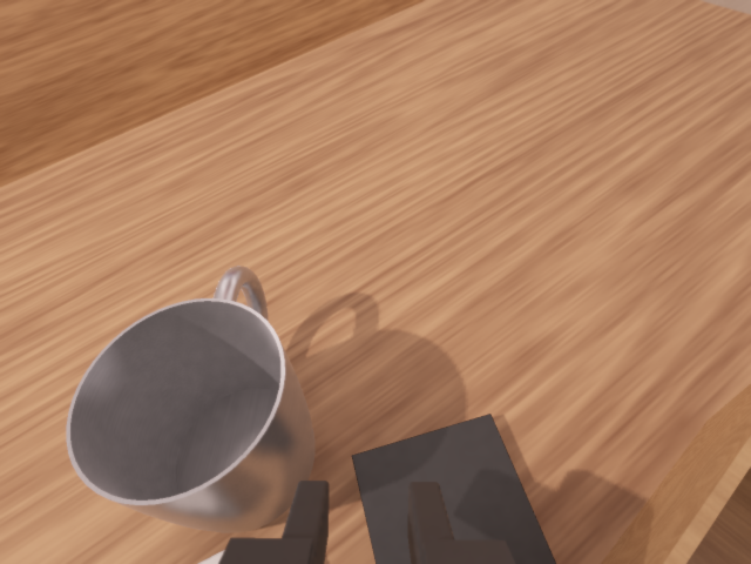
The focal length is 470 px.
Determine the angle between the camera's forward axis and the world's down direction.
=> About 38°.
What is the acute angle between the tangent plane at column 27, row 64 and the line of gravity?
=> About 0°.
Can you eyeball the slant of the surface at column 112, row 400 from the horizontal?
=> About 89°.
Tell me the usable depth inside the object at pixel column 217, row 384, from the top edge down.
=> About 7 cm.
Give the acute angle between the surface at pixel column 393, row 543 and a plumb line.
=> About 90°.
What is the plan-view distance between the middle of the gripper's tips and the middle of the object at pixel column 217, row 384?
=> About 8 cm.
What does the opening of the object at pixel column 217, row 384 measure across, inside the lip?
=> About 7 cm.
